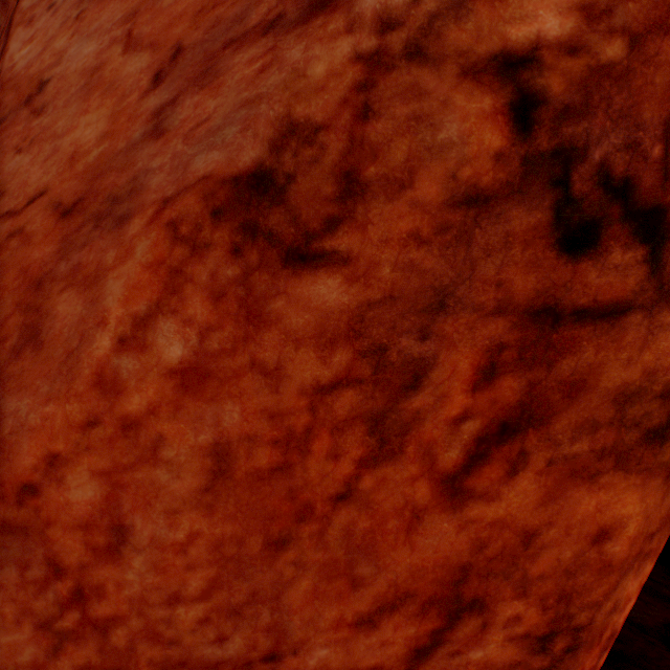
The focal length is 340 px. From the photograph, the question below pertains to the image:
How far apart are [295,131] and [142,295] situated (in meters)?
1.06

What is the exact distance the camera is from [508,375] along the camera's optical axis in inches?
63.3

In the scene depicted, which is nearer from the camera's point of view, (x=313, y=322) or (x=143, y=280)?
(x=313, y=322)

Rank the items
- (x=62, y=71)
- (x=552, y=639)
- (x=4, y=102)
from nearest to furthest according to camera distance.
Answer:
(x=552, y=639)
(x=62, y=71)
(x=4, y=102)

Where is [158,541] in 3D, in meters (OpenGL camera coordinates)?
(-0.85, -1.00, -1.62)

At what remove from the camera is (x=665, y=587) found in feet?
19.3

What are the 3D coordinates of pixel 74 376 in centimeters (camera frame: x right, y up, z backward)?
(-128, -20, -165)

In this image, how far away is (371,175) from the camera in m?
1.46

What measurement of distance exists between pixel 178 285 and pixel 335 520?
1.37 m

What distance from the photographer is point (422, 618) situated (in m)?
1.78

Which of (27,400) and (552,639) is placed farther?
(552,639)

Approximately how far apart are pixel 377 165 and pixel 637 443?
6.19 feet

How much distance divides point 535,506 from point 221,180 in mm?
2253

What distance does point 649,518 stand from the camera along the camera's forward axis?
1856 millimetres

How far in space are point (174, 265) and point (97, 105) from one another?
169cm

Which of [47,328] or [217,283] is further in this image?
[47,328]

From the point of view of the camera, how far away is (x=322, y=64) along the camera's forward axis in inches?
60.4

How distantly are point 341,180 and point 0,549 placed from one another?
8.18 ft

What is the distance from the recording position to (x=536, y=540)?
175cm

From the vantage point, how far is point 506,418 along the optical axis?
1.64m

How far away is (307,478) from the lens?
1608mm

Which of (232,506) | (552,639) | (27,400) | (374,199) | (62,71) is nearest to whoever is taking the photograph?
(374,199)

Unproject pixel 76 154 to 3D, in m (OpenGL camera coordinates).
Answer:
(-1.72, 1.20, -2.23)
